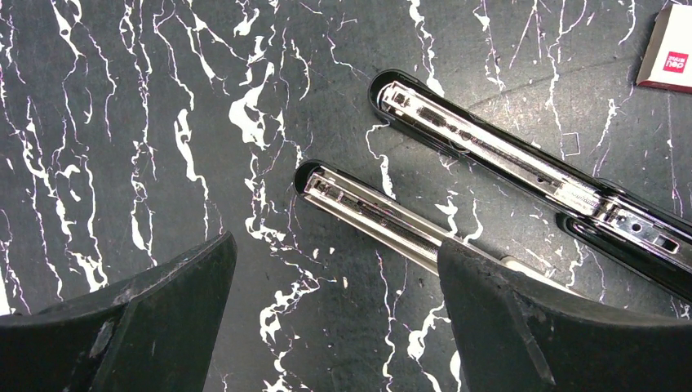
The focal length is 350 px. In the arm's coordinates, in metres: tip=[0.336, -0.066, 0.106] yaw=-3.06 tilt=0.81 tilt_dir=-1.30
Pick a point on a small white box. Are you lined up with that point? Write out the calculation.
Small white box: at (667, 69)
Spot straight below the gripper: (358, 219)
Offset right in the image ≈ 0.162 m
Offset up in the image ≈ 0.083 m
Image right, in the arm's axes = (cos(yaw), sin(yaw)) = (cos(-3.06), sin(-3.06)) = (-0.997, -0.082)
Image up, in the arm's axes = (-sin(yaw), cos(yaw)) = (0.082, -0.997)
Move = offset right × image right + offset up × image up = 0.162 × (-0.997, -0.082) + 0.083 × (0.082, -0.997) = (-0.155, -0.096) m
Target = tip + move = (0.336, -0.066) + (-0.155, -0.096) = (0.181, -0.162) m
Distance to move = √((-0.155)² + (-0.096)²) = 0.182 m
Lined up (within 0.02 m)? 0.182 ≥ 0.02, so no
